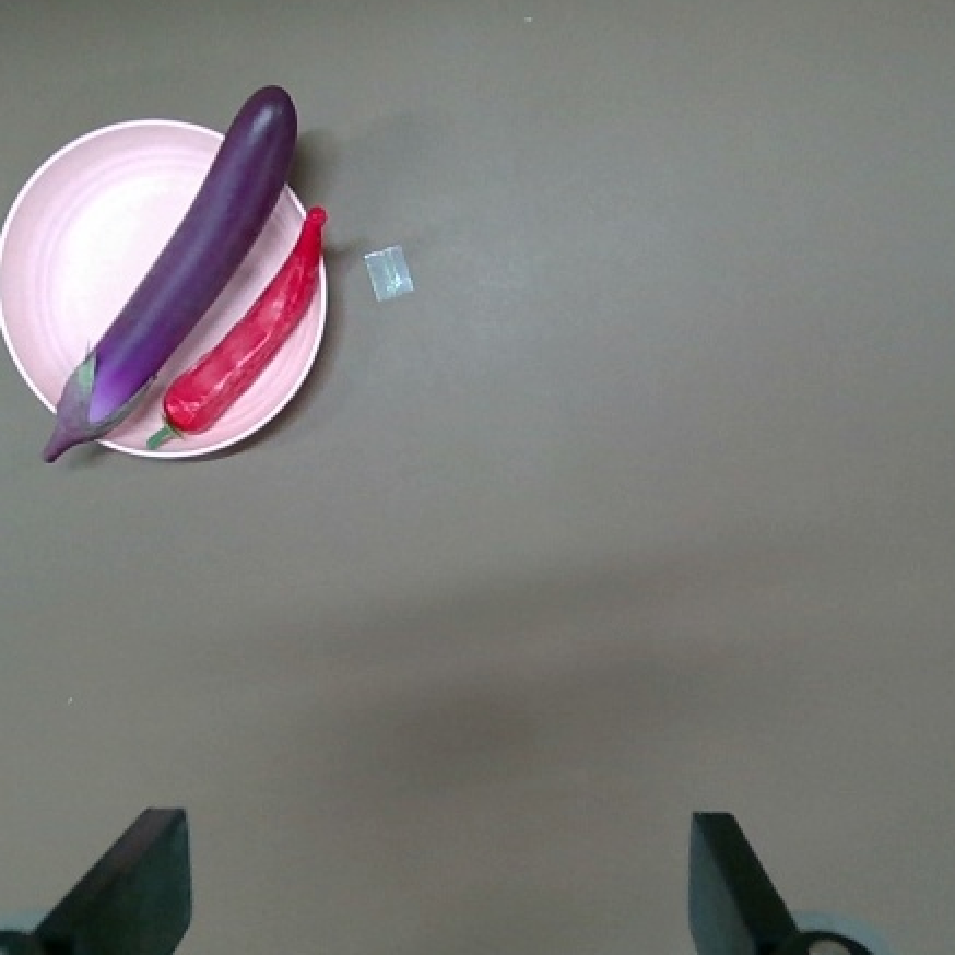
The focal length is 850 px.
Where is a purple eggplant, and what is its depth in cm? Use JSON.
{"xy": [239, 193], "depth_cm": 46.3}
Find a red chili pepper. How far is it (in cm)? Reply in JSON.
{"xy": [215, 381], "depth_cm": 50.5}
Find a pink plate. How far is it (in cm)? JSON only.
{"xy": [99, 210], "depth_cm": 51.3}
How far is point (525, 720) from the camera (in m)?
0.559
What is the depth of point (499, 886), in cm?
57.1
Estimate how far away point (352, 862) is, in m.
0.569
